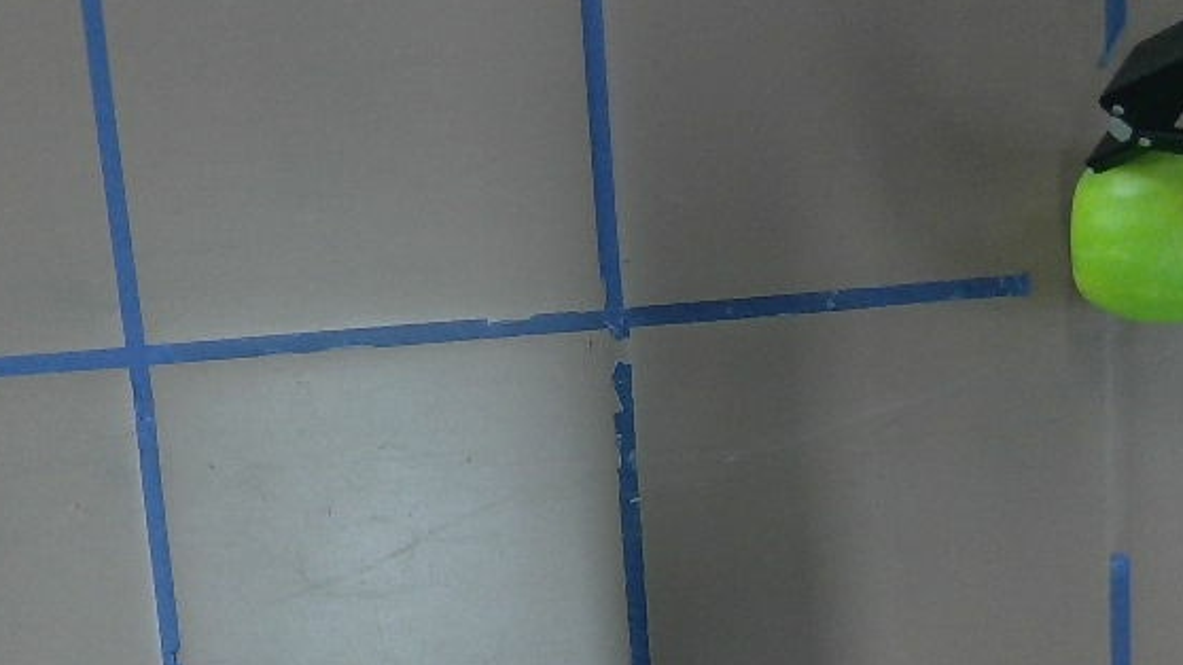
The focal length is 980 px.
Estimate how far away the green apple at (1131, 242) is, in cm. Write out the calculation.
Real span ~ 6.7 cm
Opposite edges: (1131, 162), (1131, 318)
Apparent span = 318 - 162 = 156 px
Distance from the camera = focal length * real span / apparent span = 980 * 6.7 / 156 = 42.1 cm
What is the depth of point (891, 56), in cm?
46.1
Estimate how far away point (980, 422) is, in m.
0.480
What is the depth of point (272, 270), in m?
0.482
